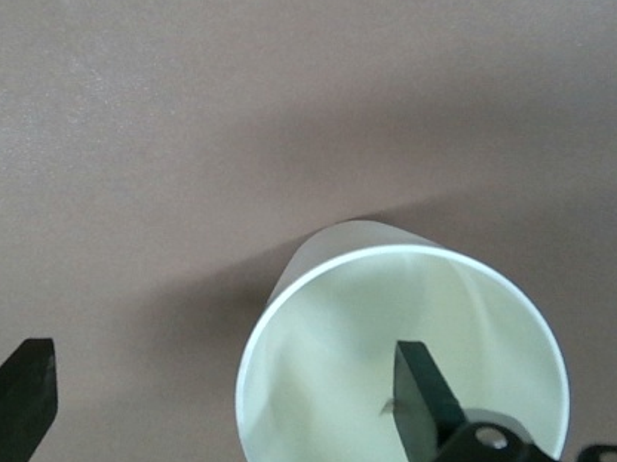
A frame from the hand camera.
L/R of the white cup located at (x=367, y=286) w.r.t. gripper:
Right
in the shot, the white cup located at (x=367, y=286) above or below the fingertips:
Above
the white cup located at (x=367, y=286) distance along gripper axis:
2.0 inches
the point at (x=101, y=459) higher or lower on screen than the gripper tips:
Lower
